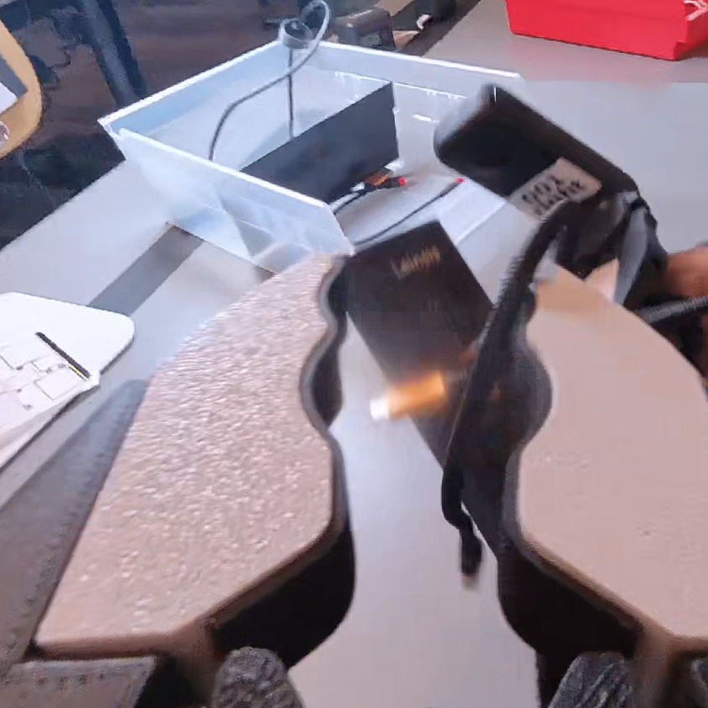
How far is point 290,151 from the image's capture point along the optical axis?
54.1 cm

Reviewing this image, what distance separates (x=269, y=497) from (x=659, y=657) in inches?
1.69

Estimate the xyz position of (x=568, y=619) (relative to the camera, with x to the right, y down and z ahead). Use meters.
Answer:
(0.022, 0.027, 0.070)

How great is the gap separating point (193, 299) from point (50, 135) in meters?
2.632

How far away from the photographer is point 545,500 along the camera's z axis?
0.076 meters

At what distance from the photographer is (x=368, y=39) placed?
94.2 centimetres

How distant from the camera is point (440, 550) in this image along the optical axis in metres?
0.342

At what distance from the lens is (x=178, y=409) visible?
0.303 ft

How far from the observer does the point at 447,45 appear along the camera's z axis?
954mm

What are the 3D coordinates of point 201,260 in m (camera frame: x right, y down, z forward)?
(-0.125, -0.080, 0.583)

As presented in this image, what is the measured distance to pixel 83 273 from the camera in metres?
0.606

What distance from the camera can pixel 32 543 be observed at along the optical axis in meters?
0.077

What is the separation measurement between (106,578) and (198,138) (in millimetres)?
622

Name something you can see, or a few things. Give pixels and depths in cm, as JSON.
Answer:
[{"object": "blurred orange plug", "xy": [409, 401], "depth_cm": 15.8}, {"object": "white tray", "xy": [190, 174], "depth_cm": 51.4}, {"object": "hub", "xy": [409, 306], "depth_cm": 15.6}, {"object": "red bin", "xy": [602, 7], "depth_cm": 80.5}]
